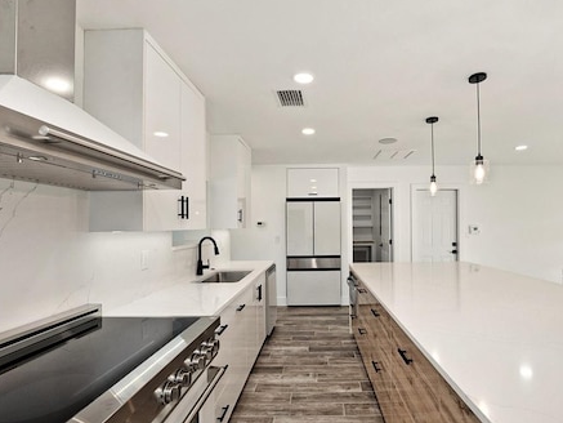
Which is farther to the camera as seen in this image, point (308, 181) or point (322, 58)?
point (308, 181)

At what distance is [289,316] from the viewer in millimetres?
5393

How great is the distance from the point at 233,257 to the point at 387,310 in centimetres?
461

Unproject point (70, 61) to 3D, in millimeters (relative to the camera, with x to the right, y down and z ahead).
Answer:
(-807, -578, 1524)

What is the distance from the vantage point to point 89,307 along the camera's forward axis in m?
1.90

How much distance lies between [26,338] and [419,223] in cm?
591

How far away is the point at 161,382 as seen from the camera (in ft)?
3.98

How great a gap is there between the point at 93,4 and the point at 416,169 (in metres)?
5.49

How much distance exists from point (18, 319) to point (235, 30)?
166cm

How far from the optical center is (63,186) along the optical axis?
1.78 meters

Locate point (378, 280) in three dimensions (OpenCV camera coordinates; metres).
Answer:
(0.79, 0.56, 2.84)

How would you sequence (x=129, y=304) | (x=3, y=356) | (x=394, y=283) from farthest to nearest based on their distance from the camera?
(x=394, y=283) > (x=129, y=304) > (x=3, y=356)

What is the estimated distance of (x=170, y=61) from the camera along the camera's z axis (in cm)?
234

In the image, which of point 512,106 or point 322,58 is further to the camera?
point 512,106

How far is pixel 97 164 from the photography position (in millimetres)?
1238

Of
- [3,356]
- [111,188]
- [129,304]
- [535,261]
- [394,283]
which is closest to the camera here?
[3,356]

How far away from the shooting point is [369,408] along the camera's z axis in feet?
8.30

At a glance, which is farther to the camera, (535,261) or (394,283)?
(535,261)

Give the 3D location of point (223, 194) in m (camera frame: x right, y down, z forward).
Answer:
(-0.64, -0.19, 4.27)

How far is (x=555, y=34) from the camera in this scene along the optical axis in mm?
1887

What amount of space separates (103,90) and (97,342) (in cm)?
127

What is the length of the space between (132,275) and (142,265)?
142mm

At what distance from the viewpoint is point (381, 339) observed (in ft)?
7.51
